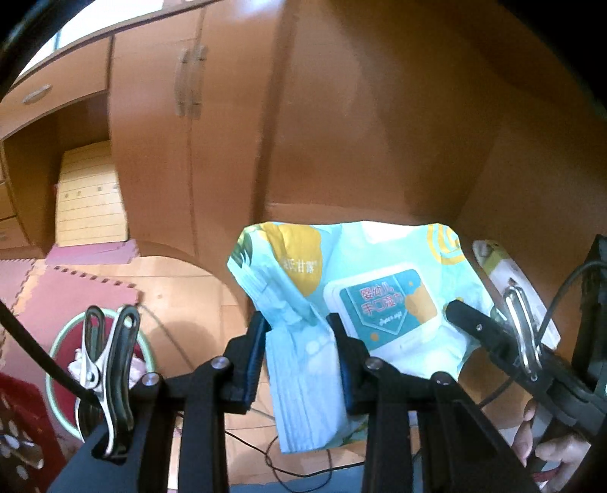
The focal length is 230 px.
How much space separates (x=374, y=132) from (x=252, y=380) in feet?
0.928

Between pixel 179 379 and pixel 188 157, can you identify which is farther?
pixel 188 157

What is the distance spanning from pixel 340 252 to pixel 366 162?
17.0cm

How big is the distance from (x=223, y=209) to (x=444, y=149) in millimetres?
402

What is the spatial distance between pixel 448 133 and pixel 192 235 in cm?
62.9

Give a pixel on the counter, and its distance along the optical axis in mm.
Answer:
(379, 206), 325 mm

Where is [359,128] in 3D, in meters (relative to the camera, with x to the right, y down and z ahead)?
(0.078, -0.154, 0.236)

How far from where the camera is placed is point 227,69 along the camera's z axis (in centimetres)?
28.4

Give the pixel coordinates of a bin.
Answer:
[58, 341]

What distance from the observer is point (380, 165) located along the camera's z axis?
27.6 centimetres

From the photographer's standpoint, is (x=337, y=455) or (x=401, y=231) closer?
(x=401, y=231)

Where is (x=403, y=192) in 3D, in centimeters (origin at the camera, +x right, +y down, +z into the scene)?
(16.6, -10.1, 31.4)

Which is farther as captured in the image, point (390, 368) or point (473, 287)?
point (473, 287)

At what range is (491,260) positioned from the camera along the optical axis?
265 millimetres

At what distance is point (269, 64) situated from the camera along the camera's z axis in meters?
0.180

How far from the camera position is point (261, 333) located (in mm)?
105

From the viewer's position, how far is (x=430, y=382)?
0.225 feet

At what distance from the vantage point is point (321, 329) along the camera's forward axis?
10.7 centimetres

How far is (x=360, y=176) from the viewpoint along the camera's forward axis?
0.932ft

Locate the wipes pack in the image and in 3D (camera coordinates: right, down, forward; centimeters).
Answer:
[364, 288], at (4.8, 2.0, 15.2)
